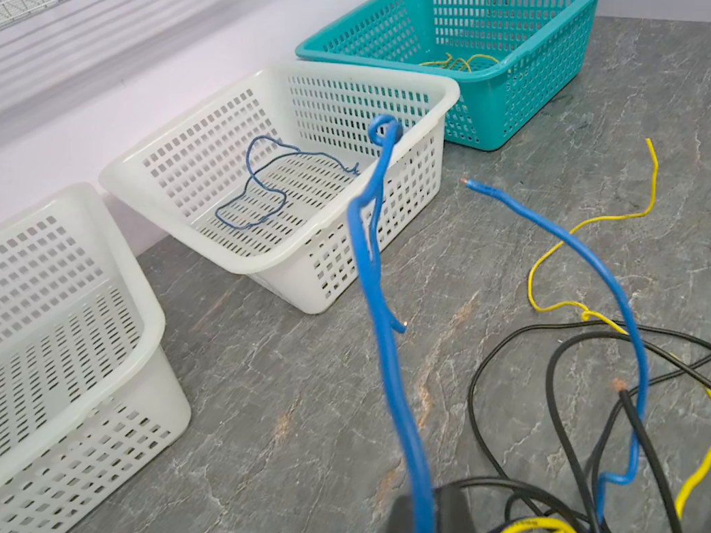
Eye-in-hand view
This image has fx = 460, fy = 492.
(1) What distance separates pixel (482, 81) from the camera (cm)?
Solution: It's 42 cm away.
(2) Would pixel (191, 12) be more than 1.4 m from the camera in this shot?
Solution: No
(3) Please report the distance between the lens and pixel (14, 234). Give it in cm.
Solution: Somewhere near 55 cm.
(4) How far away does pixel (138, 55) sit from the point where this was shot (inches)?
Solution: Close to 23 in.
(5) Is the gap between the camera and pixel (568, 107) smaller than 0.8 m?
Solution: Yes
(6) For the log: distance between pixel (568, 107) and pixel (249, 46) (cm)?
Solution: Around 43 cm, point to point.
